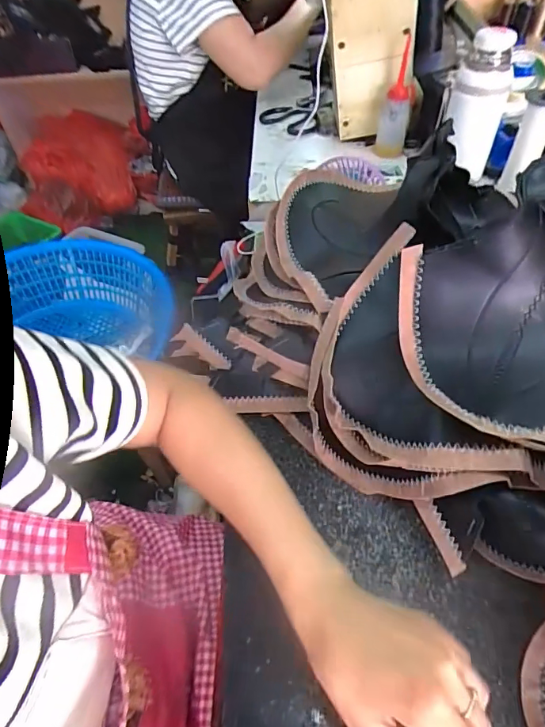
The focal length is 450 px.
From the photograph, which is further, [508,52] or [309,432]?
[508,52]

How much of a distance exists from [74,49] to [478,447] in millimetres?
1607

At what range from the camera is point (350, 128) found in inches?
31.66

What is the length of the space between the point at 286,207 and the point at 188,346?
18.9cm

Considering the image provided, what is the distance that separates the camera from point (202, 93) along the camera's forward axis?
40.88 inches

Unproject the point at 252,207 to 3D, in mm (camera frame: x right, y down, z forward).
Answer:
(-33, -255, 738)

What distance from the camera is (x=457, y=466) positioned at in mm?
335

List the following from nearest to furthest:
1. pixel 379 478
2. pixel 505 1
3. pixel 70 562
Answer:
pixel 70 562 → pixel 379 478 → pixel 505 1

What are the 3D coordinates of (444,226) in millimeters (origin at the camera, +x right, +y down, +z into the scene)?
(151, -121, 396)

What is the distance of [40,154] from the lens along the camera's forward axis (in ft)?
5.361

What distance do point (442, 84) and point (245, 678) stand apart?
815 millimetres

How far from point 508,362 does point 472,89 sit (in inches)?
19.53

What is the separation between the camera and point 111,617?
0.886 feet

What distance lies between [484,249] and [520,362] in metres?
0.090

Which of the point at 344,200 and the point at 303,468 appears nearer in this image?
the point at 303,468

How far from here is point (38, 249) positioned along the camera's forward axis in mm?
969

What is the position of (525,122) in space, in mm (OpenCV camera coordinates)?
(378, -360, 672)

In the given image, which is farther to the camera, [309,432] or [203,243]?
[203,243]

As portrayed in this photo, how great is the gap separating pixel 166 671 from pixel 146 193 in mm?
1696

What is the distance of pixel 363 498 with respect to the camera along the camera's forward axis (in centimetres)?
42.6

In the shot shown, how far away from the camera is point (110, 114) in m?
1.554

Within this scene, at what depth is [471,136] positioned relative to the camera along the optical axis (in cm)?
85.2

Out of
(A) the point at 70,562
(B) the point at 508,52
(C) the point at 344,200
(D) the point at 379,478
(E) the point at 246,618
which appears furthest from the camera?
(B) the point at 508,52
